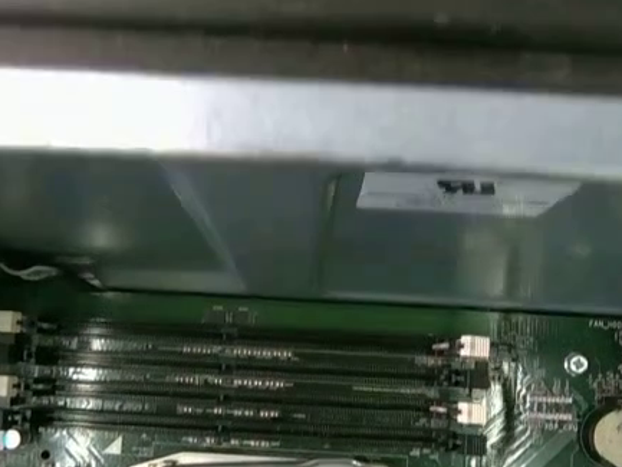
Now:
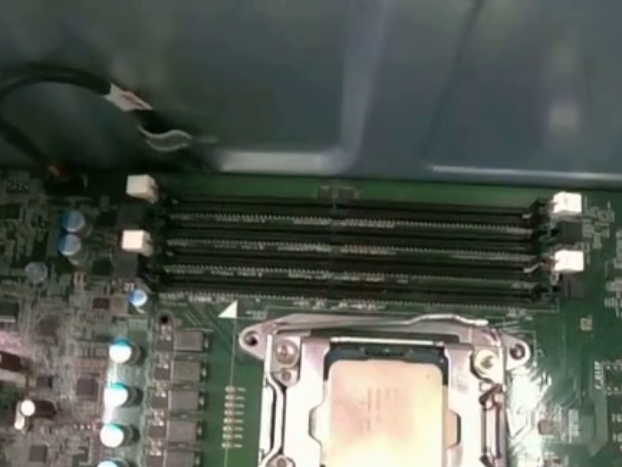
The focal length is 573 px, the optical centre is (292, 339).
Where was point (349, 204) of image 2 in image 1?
[241, 333]
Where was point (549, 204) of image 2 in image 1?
[456, 345]
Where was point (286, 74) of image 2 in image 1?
[137, 243]
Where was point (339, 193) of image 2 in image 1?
[233, 316]
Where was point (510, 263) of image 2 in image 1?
[415, 400]
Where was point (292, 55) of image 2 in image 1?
[135, 235]
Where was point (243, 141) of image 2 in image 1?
[120, 269]
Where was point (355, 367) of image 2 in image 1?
out of view
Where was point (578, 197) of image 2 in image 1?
[486, 341]
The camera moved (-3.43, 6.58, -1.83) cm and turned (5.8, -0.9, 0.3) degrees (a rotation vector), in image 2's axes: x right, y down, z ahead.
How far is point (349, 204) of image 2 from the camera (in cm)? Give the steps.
Same point in image 1: (241, 333)
Lens distortion: small
With the camera's turn undone = (241, 333) rotated by (-5.8, 0.9, -0.3) degrees = (250, 391)
Shift in y = 391 - 204 = 187 px
Pixels from centre = 391 - 339 = 52 px
Depth = (focal length * move down - pixels from centre * move ahead) / shift = (573 * 6.58 - 52 * (-1.83)) / 187 = (3770.34 - (-95.16)) / 187 = 3865.5 / 187 = 20.7 cm
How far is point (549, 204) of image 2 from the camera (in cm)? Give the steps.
Same point in image 1: (456, 345)
Lens distortion: small
With the camera's turn undone = (456, 345) rotated by (-5.8, 0.9, -0.3) degrees = (467, 403)
Shift in y = 403 - 204 = 199 px
Pixels from centre = 403 - 339 = 64 px
Depth = (focal length * move down - pixels from centre * move ahead) / shift = (573 * 6.58 - 64 * (-1.83)) / 199 = (3770.34 - (-117.12)) / 199 = 3887.46 / 199 = 19.5 cm
